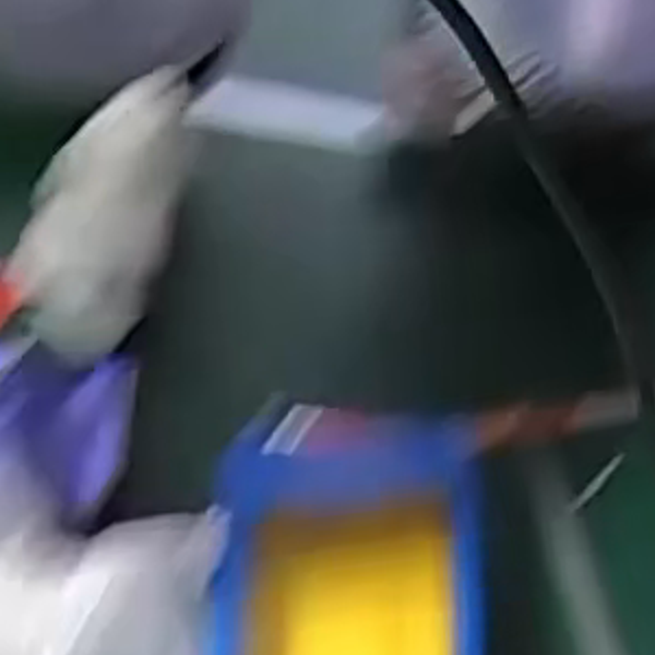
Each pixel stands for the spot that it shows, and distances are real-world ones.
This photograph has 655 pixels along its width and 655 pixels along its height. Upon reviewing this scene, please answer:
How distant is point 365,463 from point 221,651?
0.10m

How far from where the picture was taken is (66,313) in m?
0.60

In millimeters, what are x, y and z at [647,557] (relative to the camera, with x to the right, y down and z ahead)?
(138, 99, 561)

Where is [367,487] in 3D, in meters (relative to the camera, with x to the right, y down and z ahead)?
(0.017, 0.066, 0.549)

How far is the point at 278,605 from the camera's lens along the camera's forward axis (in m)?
0.52

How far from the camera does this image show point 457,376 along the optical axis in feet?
1.96

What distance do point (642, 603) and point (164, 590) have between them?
198 millimetres

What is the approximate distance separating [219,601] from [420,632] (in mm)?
77

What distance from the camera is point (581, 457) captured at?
1.857 feet

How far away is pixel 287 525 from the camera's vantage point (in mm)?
537

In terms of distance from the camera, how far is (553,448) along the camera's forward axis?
564 millimetres

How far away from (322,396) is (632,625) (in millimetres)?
167

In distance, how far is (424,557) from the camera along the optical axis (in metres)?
0.53

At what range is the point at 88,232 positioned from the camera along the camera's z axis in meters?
0.61

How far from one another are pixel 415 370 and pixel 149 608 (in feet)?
0.52

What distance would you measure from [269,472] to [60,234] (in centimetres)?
15.4

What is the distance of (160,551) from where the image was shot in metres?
0.54

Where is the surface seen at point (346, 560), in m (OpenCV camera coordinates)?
(0.008, 0.091, 0.531)
